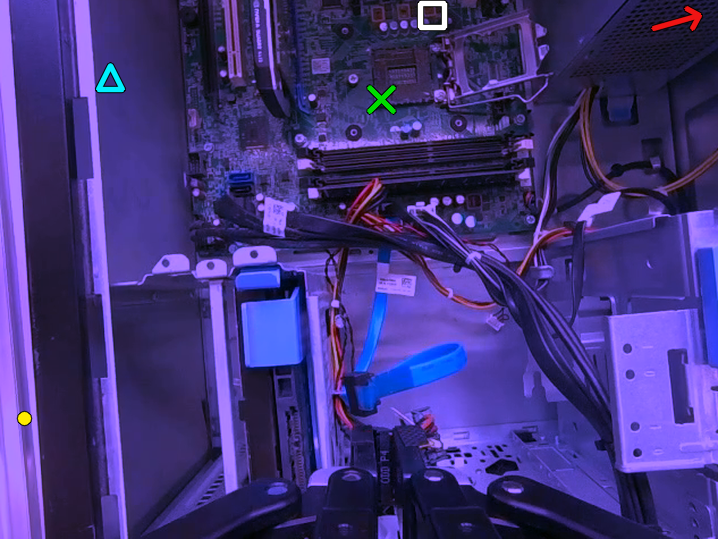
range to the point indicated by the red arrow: 23.3 cm
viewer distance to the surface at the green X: 32.1 cm
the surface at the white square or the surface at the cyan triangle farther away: the surface at the white square
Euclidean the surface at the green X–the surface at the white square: 6.9 cm
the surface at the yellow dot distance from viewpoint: 33.9 cm
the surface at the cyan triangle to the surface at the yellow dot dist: 27.8 cm
